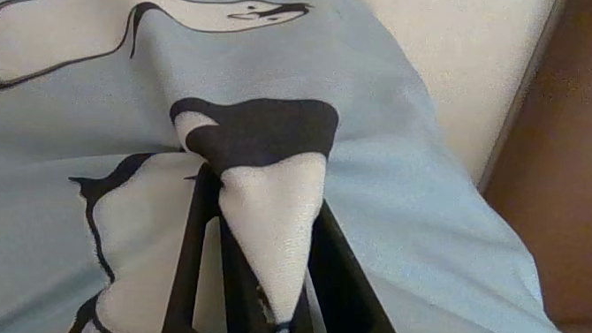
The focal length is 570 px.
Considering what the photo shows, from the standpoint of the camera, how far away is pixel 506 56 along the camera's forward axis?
50.0cm

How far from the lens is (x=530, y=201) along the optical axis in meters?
0.600

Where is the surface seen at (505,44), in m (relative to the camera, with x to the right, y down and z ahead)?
(0.166, -0.099, 0.491)

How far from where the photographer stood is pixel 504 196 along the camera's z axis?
0.605m

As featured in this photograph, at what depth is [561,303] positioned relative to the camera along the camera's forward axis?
0.733m

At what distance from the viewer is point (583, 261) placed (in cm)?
67.4

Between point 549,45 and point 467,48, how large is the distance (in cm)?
6.8

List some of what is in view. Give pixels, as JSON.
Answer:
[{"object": "penguin pillow", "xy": [18, 137]}]

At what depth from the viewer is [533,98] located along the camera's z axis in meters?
0.530

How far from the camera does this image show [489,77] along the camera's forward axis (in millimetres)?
512

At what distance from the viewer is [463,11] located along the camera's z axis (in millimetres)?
464

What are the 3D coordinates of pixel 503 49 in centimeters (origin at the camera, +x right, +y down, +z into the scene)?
(16.5, -9.5, 49.3)
